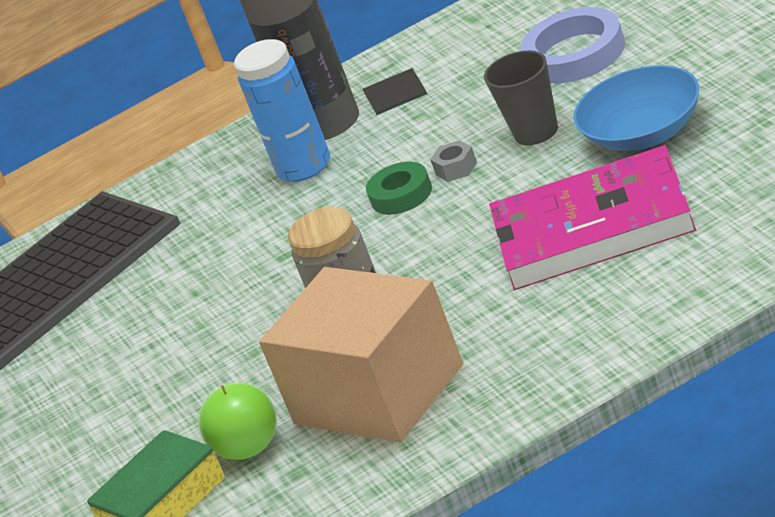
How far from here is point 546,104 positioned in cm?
276.0

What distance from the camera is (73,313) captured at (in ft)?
9.176

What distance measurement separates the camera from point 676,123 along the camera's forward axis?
267.1cm

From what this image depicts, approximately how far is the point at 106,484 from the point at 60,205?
5.063 ft

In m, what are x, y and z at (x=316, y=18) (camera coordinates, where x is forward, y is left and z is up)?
(2.860, 0.075, 0.251)

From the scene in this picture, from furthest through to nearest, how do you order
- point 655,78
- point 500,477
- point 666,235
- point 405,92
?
point 405,92
point 655,78
point 666,235
point 500,477

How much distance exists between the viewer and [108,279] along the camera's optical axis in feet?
9.254

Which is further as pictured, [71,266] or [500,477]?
[71,266]

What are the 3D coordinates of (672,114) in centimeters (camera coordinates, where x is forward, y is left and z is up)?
(274.0, -28.5, 14.4)

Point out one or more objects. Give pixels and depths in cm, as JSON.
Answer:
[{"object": "tile", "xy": [395, 91], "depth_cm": 294.8}, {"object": "nut", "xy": [454, 161], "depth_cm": 276.5}]

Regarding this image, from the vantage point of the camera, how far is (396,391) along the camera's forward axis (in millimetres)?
2434

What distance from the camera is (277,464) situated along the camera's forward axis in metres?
2.479

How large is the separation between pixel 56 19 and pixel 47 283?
4.120 ft

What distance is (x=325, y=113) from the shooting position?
290.3 cm

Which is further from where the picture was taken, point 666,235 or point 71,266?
point 71,266

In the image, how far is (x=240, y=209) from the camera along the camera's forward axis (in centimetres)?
286.0

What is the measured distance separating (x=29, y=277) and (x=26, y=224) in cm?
112.4

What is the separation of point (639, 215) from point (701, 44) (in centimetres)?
32.9
